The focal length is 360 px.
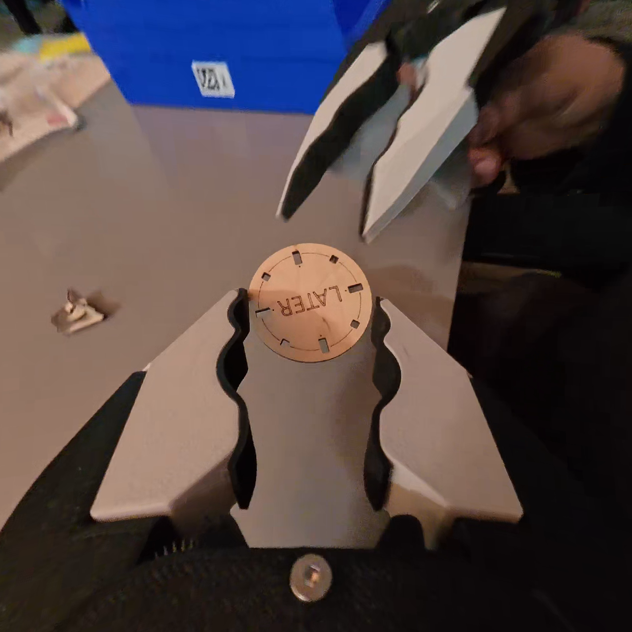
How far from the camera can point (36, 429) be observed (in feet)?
0.700

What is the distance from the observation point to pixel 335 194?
0.309 metres

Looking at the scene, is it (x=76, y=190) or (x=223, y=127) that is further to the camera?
(x=223, y=127)

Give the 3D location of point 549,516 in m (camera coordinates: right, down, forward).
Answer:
(0.040, 0.035, 0.060)

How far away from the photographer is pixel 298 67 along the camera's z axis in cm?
34.8

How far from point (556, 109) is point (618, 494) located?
0.631 feet

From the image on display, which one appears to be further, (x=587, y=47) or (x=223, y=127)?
(x=223, y=127)

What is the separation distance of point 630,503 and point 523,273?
0.243 metres

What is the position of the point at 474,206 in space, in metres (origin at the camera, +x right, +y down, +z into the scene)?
(0.153, -0.104, 0.349)

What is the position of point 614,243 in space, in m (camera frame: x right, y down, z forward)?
(0.255, -0.061, 0.307)

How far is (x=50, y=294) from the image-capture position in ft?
0.914

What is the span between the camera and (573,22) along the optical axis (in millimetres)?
2000

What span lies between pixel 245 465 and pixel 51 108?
22.01 inches

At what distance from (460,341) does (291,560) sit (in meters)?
0.242

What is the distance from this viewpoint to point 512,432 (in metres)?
0.076

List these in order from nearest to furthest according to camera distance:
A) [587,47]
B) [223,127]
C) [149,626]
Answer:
[149,626] → [587,47] → [223,127]

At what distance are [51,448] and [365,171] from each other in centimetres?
24.5

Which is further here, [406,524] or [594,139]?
[594,139]

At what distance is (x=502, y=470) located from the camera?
0.068 m

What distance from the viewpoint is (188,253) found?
0.287 m

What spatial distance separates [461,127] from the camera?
0.145m

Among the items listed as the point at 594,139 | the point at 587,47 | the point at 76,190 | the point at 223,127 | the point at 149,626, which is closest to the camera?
the point at 149,626

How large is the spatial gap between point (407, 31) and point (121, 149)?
0.329m
